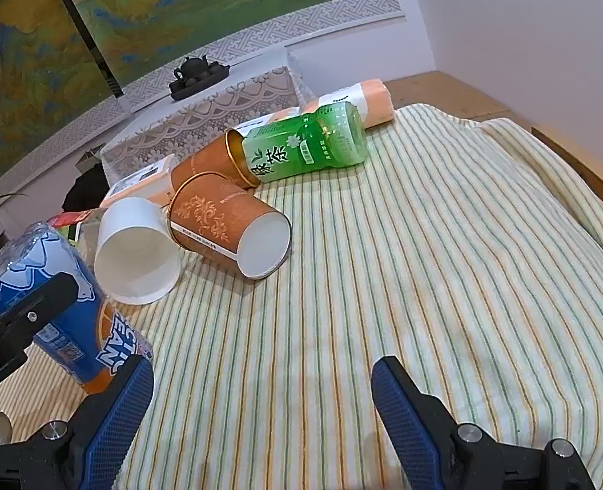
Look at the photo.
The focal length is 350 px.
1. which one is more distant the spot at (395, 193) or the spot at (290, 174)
spot at (290, 174)
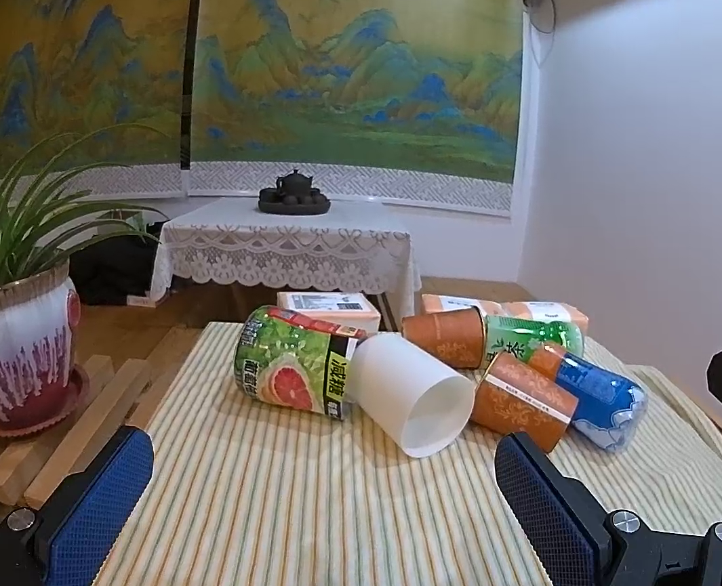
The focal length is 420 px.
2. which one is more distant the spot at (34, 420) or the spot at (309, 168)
spot at (309, 168)
